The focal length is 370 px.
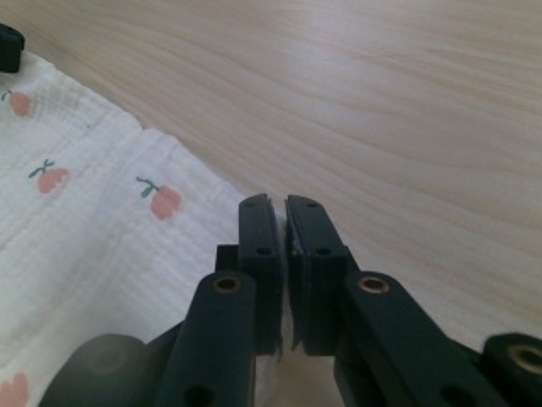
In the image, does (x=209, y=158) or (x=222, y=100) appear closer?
(x=209, y=158)

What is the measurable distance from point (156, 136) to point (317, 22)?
119mm

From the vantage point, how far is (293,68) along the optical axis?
203 mm

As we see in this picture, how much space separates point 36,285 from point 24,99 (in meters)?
0.131

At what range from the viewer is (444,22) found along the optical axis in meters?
0.202

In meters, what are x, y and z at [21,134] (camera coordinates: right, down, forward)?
(-0.148, -0.041, 0.207)

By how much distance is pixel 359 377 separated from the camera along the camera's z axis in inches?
2.62

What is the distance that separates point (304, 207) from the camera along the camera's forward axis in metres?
0.099

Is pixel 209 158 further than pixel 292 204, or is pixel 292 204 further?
pixel 209 158

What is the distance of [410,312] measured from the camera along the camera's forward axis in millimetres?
63

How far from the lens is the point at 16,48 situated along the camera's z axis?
21.7 centimetres

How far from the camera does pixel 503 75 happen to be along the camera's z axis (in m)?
0.175

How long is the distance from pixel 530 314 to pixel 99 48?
0.924ft

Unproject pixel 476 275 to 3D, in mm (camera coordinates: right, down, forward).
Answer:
(69, 24, 129)

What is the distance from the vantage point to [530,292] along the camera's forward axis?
0.406 ft

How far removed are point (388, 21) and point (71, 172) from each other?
19.1cm

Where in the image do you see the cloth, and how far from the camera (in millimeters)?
(58, 273), 152 millimeters

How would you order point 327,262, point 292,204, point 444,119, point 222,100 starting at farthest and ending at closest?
point 222,100 > point 444,119 > point 292,204 > point 327,262
